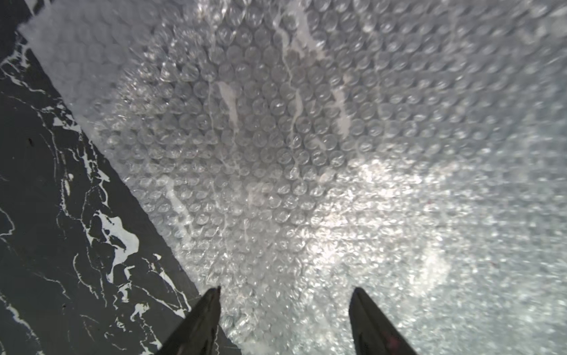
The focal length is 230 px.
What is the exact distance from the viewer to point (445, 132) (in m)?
0.134

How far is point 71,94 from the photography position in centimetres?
14.0

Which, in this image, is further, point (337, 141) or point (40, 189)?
point (40, 189)

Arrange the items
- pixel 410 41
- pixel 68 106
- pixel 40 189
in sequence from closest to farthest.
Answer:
pixel 410 41 < pixel 68 106 < pixel 40 189

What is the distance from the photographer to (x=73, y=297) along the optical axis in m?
0.189

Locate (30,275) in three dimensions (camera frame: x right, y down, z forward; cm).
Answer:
(-20.6, 7.4, 18.6)

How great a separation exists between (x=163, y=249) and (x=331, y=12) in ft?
0.606

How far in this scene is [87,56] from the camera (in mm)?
133

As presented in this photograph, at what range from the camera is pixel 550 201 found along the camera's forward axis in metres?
0.140

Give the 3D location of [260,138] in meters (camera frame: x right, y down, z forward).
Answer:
(-0.015, -0.023, 0.141)

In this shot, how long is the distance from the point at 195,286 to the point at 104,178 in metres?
0.099

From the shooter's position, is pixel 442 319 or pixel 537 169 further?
pixel 442 319

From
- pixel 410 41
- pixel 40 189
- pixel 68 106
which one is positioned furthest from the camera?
pixel 40 189

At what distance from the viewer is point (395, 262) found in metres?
0.159

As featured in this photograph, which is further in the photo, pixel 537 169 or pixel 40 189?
pixel 40 189

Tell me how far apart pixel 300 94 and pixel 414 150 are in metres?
0.077

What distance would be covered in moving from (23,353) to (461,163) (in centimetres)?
39.0

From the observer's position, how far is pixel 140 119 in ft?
0.475

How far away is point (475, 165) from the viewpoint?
0.137m

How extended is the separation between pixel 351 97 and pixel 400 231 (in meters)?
0.090

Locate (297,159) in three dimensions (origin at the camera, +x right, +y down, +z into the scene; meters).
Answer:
(0.009, -0.011, 0.144)

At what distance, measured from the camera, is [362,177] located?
14.5 centimetres

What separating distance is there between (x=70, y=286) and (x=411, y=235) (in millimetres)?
267
